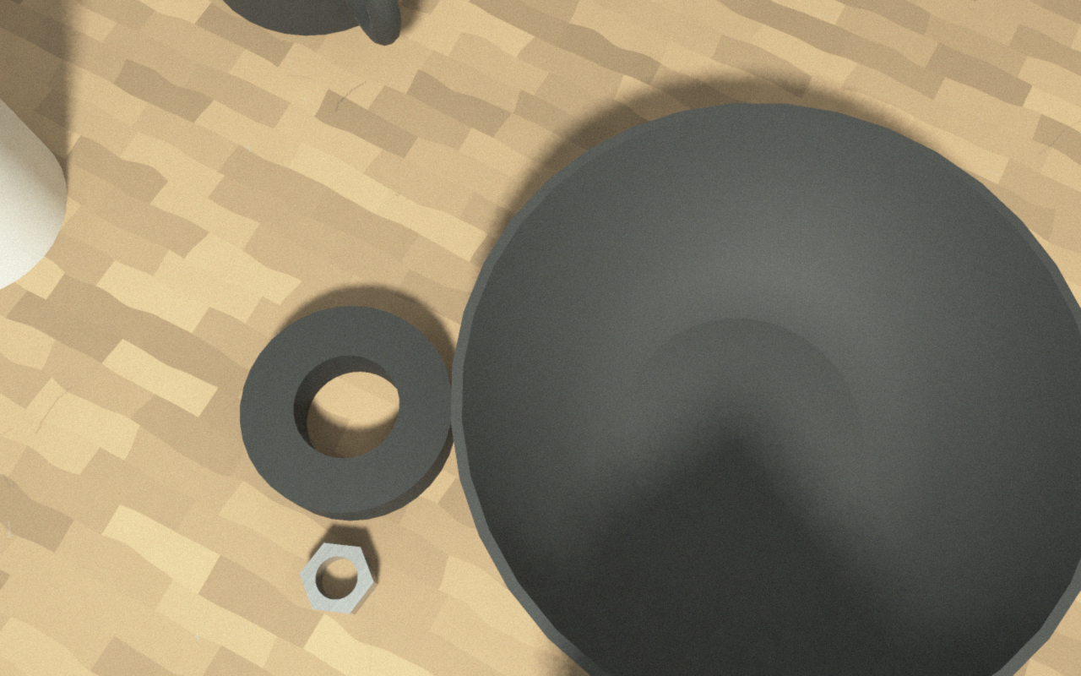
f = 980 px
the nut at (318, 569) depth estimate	29.3 cm
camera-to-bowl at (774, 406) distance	31.4 cm
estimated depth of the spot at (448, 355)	32.2 cm
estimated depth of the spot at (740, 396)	31.5 cm
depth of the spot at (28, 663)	29.2 cm
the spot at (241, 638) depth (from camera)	29.5 cm
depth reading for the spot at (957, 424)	30.0 cm
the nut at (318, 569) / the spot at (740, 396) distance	14.1 cm
